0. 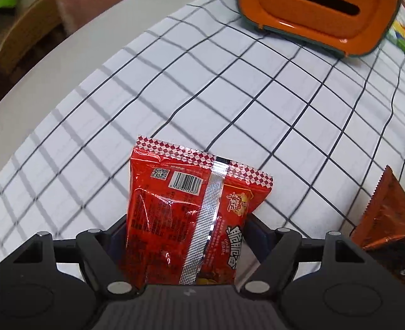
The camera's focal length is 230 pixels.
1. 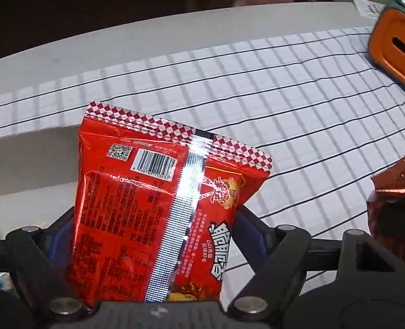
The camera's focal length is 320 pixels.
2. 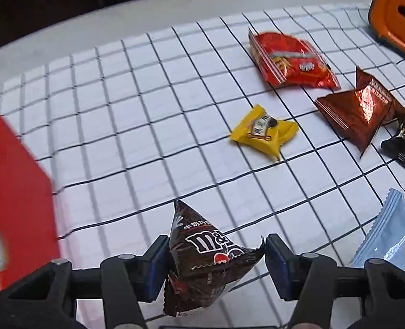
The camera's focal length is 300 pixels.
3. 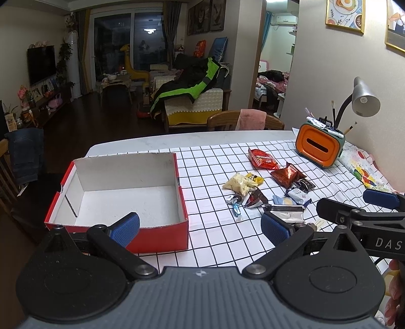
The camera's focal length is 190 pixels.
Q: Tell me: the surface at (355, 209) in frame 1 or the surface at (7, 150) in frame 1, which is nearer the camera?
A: From the camera's viewpoint, the closer of the surface at (355, 209) in frame 1 and the surface at (7, 150) in frame 1 is the surface at (7, 150) in frame 1.
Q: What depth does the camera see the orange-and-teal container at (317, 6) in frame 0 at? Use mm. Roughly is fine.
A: The distance between the camera and the orange-and-teal container at (317, 6) in frame 0 comes out to 193 mm.
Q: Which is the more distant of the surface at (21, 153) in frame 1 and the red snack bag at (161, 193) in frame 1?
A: Of the surface at (21, 153) in frame 1 and the red snack bag at (161, 193) in frame 1, the more remote from the camera is the surface at (21, 153) in frame 1.
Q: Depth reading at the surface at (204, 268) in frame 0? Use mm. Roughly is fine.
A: The picture puts the surface at (204, 268) in frame 0 at a depth of 126 mm.
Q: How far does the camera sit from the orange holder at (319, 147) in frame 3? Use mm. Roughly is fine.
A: From the lens, the orange holder at (319, 147) in frame 3 is about 626 mm away.
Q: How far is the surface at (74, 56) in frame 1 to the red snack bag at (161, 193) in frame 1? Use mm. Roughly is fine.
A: In the real scene, the surface at (74, 56) in frame 1 and the red snack bag at (161, 193) in frame 1 are separated by 459 mm, point to point.
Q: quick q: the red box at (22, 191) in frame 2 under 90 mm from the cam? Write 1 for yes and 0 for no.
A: 0
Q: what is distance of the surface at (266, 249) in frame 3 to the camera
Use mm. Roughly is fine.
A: The distance from the camera to the surface at (266, 249) in frame 3 is 373 mm.
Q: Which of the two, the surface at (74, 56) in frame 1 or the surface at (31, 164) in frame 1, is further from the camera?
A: Comparing the surface at (31, 164) in frame 1 and the surface at (74, 56) in frame 1, the more distant object is the surface at (74, 56) in frame 1.
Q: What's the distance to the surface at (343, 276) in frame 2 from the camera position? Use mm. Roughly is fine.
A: The picture puts the surface at (343, 276) in frame 2 at a depth of 85 mm.
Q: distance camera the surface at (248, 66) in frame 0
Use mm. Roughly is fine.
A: The picture puts the surface at (248, 66) in frame 0 at a depth of 242 mm.
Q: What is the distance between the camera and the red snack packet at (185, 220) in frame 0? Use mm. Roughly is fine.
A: The red snack packet at (185, 220) in frame 0 has a depth from the camera of 131 mm.
